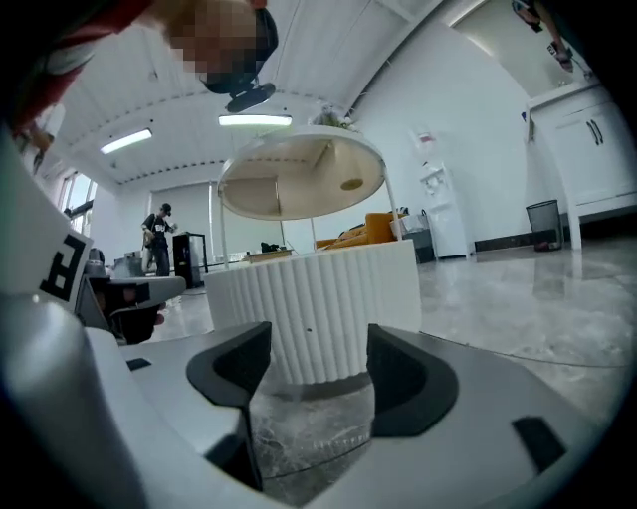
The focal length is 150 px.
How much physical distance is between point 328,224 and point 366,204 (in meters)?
1.329

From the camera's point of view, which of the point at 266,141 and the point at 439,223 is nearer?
the point at 266,141

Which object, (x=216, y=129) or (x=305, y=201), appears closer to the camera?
(x=305, y=201)

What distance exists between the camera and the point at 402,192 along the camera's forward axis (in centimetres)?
163.8

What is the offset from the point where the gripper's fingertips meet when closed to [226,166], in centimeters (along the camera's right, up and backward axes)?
(-22.9, 27.5, -21.6)

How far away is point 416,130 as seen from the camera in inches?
42.37

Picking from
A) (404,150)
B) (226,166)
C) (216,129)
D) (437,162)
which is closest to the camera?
(226,166)

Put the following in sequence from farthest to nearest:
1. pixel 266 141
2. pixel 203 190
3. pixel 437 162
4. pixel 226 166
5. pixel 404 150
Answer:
pixel 203 190
pixel 404 150
pixel 437 162
pixel 226 166
pixel 266 141

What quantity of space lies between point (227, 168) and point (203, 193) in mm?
3879

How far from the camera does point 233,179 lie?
37.9 centimetres

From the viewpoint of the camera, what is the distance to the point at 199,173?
9.284 feet

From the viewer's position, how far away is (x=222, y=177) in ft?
1.126

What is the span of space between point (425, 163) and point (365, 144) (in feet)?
4.184

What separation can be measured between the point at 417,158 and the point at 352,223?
1.591 metres

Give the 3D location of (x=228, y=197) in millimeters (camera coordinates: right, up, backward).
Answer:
(-301, 185, -446)

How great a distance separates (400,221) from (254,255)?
230.7cm

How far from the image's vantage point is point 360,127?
6.578ft

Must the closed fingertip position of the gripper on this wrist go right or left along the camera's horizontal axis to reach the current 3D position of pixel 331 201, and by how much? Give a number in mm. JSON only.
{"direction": "right", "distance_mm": 69}

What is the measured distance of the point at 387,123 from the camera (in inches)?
61.03

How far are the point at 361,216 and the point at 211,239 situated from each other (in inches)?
128.75

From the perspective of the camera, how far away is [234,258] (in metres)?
3.228

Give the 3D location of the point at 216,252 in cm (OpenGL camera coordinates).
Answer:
(-234.3, 0.9, -309.1)

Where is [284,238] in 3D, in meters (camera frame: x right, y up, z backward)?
(-0.823, 0.347, -3.579)

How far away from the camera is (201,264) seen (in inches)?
100.84

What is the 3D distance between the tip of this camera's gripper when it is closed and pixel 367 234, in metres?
1.424

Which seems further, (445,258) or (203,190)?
(203,190)
